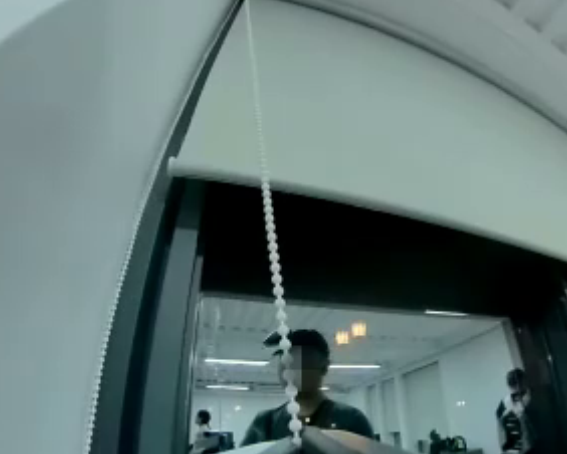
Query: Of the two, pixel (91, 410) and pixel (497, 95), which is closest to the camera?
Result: pixel (91, 410)
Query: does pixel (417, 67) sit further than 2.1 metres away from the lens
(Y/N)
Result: N.
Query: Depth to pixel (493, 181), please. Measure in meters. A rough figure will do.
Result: 0.56
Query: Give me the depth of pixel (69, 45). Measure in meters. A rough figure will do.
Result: 0.14
